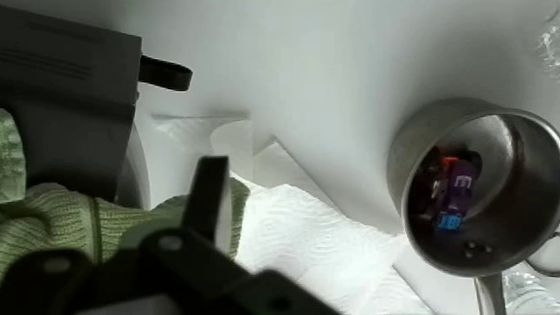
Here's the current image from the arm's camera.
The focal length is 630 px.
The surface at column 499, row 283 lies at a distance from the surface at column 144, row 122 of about 35 centimeters.
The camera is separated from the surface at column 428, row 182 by 60 centimeters.
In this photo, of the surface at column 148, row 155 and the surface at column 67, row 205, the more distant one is the surface at column 148, row 155.
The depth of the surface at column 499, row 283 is 59 centimeters.
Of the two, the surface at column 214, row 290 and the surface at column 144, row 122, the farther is the surface at column 144, row 122.
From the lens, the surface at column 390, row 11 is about 55 centimeters away.
